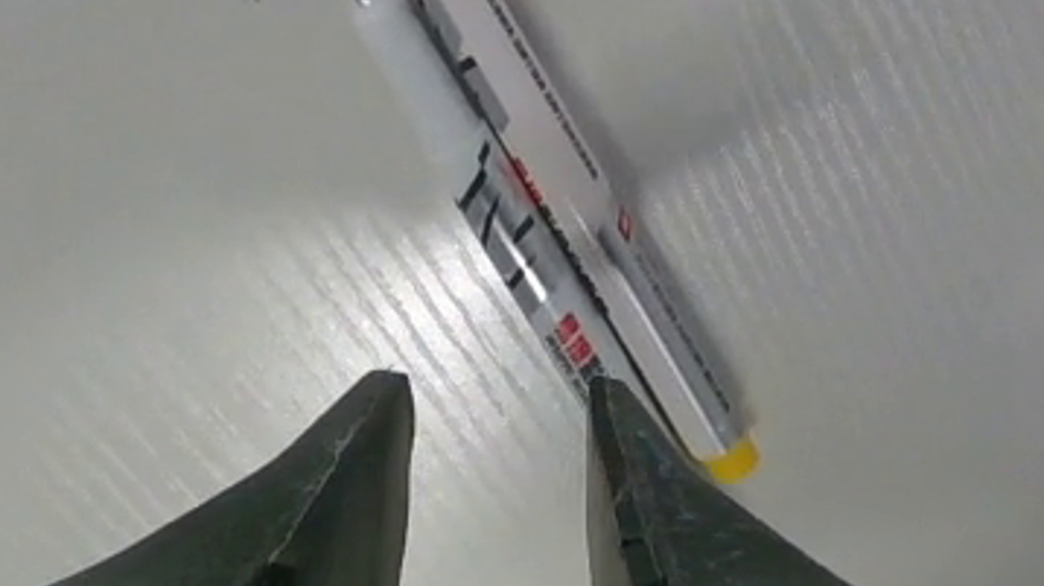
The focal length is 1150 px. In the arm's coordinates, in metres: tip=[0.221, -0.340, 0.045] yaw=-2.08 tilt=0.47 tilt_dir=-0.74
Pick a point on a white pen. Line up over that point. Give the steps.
White pen: pixel (468, 16)
Spot straight below the gripper: (535, 311)
Offset right in the image ≈ -0.009 m
Offset up in the image ≈ 0.044 m
Image right, in the arm's axes = (cos(yaw), sin(yaw)) = (cos(-2.08), sin(-2.08)) = (-0.487, -0.873)
Image up, in the arm's axes = (-sin(yaw), cos(yaw)) = (0.873, -0.487)
Move = offset right × image right + offset up × image up = -0.009 × (-0.487, -0.873) + 0.044 × (0.873, -0.487) = (0.043, -0.014) m
Goal = tip + move = (0.221, -0.340) + (0.043, -0.014) = (0.264, -0.354) m
Length of the move = √(0.043² + (-0.014)²) = 0.045 m
Lined up already (within 0.02 m)? 0.045 ≥ 0.02, so no
